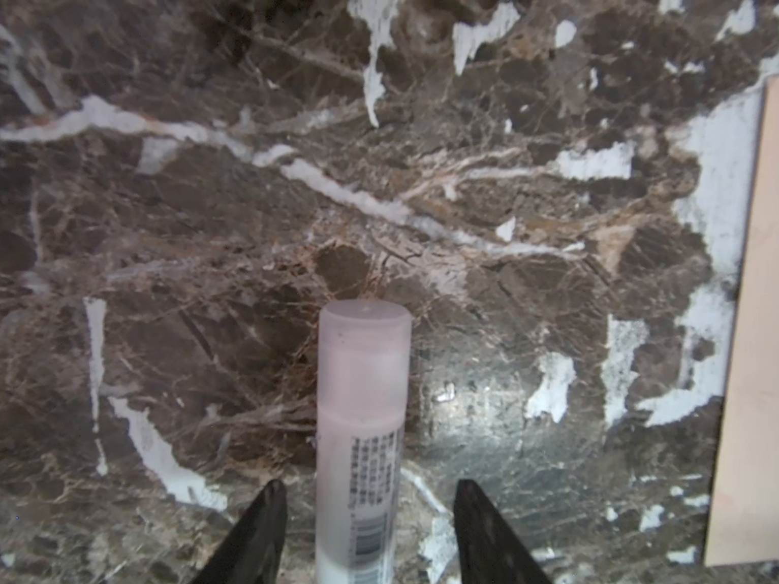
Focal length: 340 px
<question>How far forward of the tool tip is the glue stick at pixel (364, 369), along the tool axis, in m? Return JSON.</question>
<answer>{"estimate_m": 0.007}</answer>
